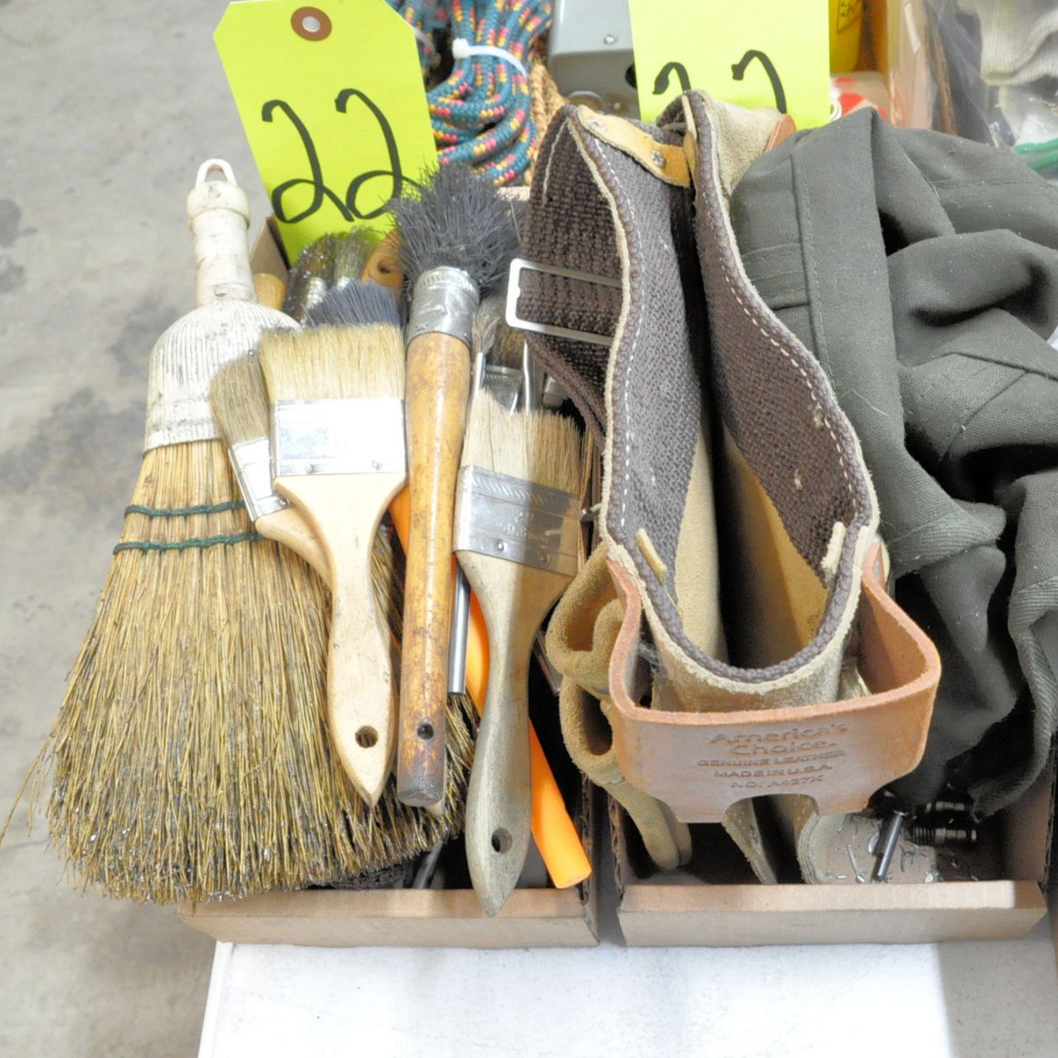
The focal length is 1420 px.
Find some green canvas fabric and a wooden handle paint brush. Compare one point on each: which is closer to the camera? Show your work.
Green canvas fabric: at (960, 411), depth ~ 53.3 cm
Wooden handle paint brush: at (439, 396), depth ~ 61.7 cm
Comparison: 53.3 < 61.7
Closer: green canvas fabric
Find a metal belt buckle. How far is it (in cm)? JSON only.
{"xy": [552, 327], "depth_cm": 59.3}
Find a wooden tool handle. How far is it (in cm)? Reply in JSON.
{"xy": [429, 558], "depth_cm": 57.9}
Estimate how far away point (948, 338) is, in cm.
56.1
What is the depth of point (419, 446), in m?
0.608
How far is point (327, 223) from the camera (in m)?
0.787
